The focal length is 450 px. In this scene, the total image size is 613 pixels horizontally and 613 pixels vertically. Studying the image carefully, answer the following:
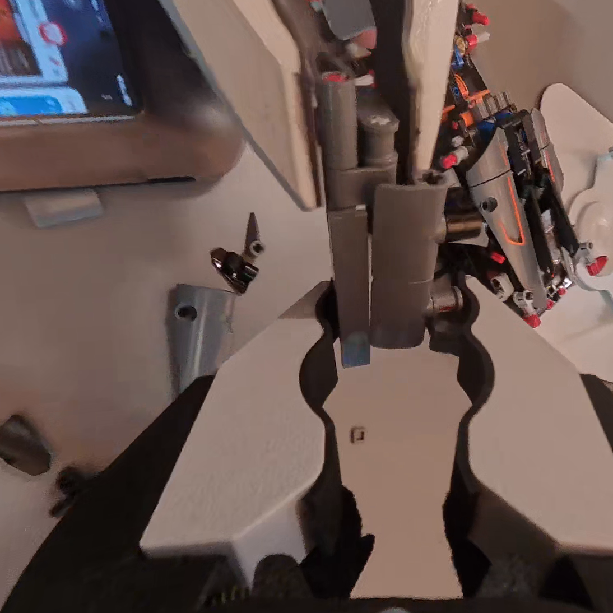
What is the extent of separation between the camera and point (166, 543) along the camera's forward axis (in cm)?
6.6

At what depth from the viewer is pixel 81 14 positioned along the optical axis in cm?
20.2

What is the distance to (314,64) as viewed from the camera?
0.818 feet

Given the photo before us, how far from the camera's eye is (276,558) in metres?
0.060

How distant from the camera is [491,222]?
0.767ft

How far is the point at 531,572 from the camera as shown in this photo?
56 millimetres

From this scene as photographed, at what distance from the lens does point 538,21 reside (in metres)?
0.334

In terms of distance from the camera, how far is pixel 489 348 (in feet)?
0.305

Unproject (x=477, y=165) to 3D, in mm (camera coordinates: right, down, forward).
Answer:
(93, -73, 224)

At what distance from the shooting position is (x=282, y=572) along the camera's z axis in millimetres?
59
